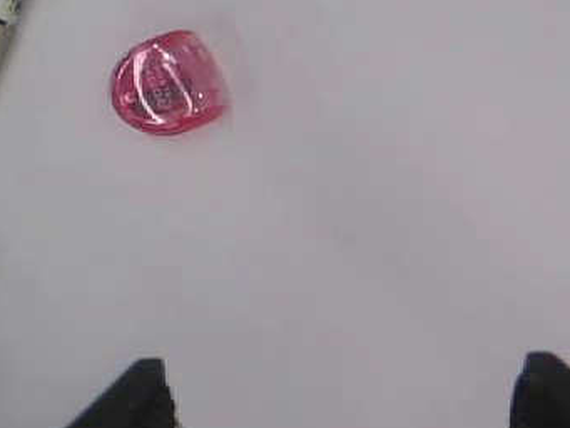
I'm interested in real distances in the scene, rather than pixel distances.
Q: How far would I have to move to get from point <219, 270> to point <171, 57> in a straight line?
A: 8.6 cm
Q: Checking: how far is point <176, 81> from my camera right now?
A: 32.0 cm
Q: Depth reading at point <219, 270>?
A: 33.6 cm
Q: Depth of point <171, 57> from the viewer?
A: 32.0 cm
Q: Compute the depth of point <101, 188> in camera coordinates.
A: 33.8 cm
